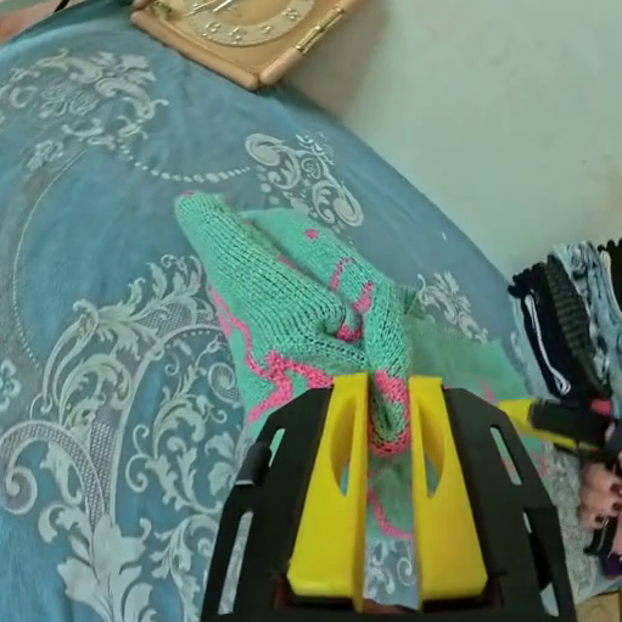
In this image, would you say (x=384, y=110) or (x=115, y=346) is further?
(x=384, y=110)

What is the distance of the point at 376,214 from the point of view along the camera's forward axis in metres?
0.900

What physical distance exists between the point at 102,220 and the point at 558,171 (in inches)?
54.61

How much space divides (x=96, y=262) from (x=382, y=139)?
1028mm

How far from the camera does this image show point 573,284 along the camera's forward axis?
3.422 ft

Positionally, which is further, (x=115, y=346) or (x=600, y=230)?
(x=600, y=230)

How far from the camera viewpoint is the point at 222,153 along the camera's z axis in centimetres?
67.1

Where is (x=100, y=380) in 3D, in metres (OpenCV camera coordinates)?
(-0.230, 0.061, 0.335)

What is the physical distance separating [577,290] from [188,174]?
127.0 centimetres

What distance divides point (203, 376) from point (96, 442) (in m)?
0.149

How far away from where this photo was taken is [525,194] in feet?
3.723

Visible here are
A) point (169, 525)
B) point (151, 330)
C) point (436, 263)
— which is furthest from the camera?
point (436, 263)

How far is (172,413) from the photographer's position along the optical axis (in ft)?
1.184

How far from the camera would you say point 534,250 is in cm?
128.2

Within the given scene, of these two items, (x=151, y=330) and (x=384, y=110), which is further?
(x=384, y=110)

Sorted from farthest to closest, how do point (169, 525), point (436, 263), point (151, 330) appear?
point (436, 263), point (151, 330), point (169, 525)

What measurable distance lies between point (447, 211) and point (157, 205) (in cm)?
108.6

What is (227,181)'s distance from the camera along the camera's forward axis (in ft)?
2.074

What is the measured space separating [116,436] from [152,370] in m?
0.087

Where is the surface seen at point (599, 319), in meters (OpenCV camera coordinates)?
(0.968, -0.023, 0.896)

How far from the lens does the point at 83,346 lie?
1.124 ft

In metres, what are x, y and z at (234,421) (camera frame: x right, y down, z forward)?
(-0.096, 0.128, 0.396)

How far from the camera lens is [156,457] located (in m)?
0.323
